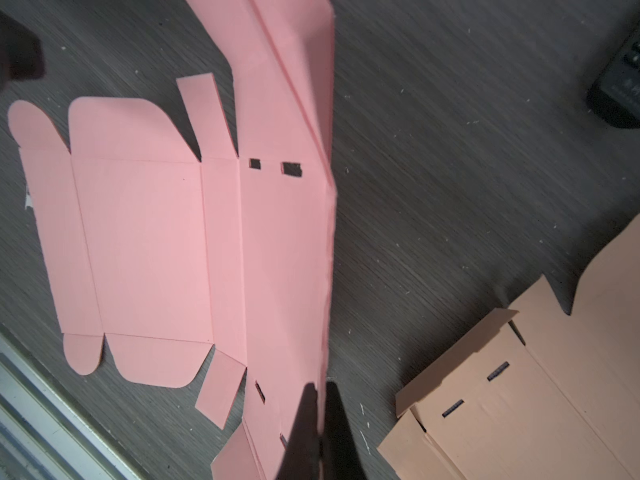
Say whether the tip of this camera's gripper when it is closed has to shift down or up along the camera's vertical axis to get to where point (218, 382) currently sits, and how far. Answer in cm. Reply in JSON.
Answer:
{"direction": "down", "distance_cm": 6.0}

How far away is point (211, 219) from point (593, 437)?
0.333m

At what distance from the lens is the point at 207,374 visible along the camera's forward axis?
0.226m

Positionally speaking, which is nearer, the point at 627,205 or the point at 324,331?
the point at 324,331

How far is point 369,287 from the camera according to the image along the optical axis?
21.8 cm

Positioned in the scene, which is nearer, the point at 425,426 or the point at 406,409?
the point at 406,409

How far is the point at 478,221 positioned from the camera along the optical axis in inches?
8.22

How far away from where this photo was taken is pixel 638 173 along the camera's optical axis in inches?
7.82

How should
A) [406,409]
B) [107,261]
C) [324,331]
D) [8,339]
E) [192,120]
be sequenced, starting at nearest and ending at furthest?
[324,331], [406,409], [192,120], [107,261], [8,339]

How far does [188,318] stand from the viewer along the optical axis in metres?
0.222

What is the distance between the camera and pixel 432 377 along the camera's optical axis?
18.0 cm

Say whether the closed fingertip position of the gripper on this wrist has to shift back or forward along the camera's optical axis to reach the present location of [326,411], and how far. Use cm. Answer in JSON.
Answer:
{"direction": "back", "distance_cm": 1.7}

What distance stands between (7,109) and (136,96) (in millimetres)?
118

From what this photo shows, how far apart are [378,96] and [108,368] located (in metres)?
0.318

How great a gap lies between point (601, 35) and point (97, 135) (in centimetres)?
37.7

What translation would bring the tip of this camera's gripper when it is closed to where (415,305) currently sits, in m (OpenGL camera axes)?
(0.078, 0.002, -0.121)

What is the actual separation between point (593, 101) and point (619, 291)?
13.3 cm

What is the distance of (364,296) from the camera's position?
0.716 feet

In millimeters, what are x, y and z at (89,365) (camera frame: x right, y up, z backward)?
(-207, -105, -240)

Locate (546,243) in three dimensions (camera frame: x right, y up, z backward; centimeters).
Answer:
(17.4, -0.3, -20.6)

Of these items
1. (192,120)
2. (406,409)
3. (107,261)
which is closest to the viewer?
(406,409)

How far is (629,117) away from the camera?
18.0 centimetres

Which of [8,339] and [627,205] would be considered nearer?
[627,205]

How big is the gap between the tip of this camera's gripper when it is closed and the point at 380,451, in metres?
0.138

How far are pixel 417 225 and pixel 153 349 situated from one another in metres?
0.242

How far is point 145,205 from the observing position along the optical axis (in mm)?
209

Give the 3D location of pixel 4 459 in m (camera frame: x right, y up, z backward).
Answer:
(-0.297, -0.194, -0.249)
